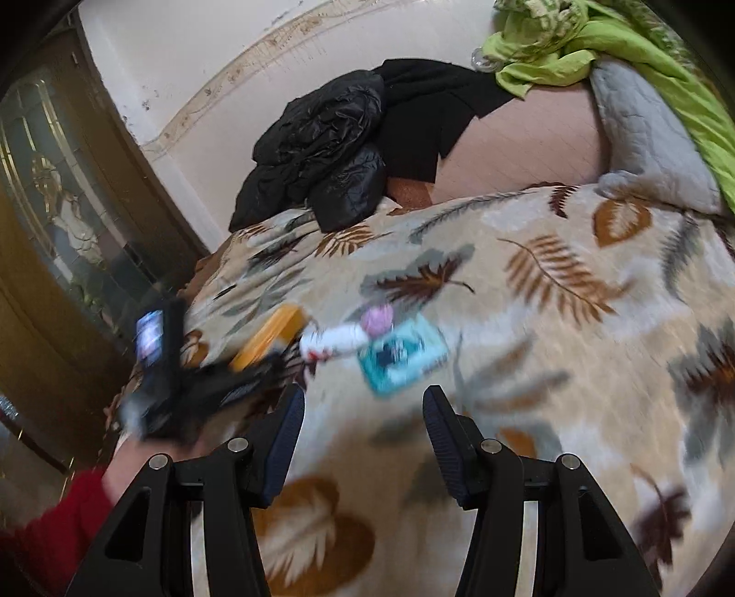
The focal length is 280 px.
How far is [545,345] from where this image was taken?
0.205 meters

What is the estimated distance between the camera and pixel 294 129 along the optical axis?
50.0cm

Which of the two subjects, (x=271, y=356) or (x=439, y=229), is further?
(x=439, y=229)

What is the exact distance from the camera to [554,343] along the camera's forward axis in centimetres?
20.2

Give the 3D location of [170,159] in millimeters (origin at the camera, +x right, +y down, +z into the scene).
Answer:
(-805, -666, 843)

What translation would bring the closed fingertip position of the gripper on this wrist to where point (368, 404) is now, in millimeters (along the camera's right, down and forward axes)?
(4, 41, 115)

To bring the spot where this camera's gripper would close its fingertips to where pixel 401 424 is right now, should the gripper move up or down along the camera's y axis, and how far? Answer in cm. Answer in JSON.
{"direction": "down", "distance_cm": 5.0}

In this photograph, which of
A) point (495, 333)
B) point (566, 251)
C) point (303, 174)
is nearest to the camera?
point (495, 333)

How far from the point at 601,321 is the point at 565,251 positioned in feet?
0.372

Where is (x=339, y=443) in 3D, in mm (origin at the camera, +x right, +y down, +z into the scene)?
(-20, 108, 227)

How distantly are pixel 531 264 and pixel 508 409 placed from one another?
6.95 inches

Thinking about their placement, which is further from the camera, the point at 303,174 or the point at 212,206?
the point at 212,206

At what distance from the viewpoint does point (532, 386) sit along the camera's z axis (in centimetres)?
18.9

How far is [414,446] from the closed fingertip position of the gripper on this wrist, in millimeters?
101

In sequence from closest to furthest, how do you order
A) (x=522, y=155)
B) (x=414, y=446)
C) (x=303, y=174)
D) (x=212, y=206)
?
(x=414, y=446) < (x=522, y=155) < (x=303, y=174) < (x=212, y=206)

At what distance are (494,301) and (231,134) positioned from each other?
38.70 inches

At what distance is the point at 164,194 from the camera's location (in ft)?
2.802

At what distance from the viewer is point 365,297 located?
357 millimetres

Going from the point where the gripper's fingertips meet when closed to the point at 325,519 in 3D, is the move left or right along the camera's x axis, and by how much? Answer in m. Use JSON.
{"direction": "left", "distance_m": 0.030}

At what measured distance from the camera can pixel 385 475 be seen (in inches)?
7.48

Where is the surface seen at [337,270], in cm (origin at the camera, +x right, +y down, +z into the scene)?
(-3.7, -7.1, 41.7)

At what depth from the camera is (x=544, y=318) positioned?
0.223 metres

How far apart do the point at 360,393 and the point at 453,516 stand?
0.461ft

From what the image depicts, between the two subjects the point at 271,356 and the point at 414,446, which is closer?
the point at 414,446

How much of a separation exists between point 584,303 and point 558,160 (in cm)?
35.2

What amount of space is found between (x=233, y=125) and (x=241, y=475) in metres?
1.044

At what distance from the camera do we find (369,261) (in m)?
0.415
